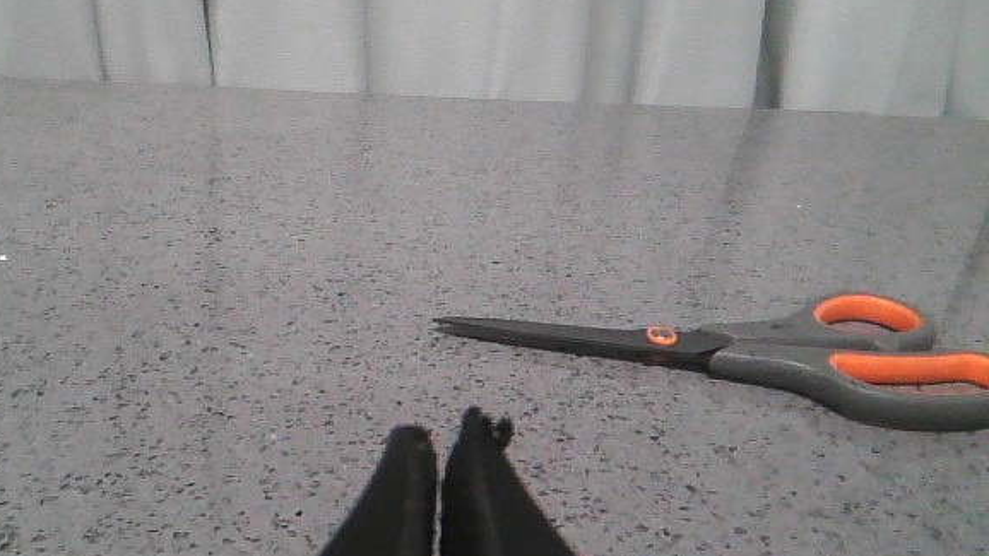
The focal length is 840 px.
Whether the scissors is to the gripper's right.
Yes
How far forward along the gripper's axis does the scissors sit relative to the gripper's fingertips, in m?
0.183m
